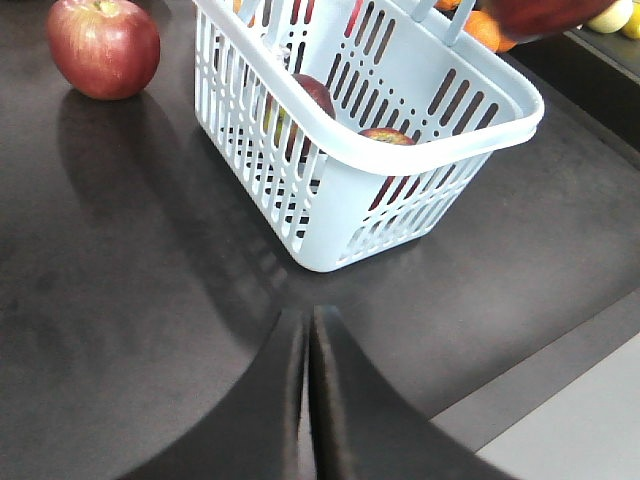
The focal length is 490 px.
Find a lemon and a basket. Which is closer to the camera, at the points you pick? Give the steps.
Lemon: at (632, 27), depth: about 81.4 cm
Basket: at (401, 67), depth: about 45.3 cm
Compare the depths: 45.3 < 81.4
Closer to the camera: basket
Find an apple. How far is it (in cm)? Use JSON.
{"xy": [103, 40], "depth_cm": 42.4}
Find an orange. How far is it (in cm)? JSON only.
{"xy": [481, 25], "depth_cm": 67.9}
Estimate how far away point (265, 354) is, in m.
0.093
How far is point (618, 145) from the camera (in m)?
0.673
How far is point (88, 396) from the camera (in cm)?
29.2
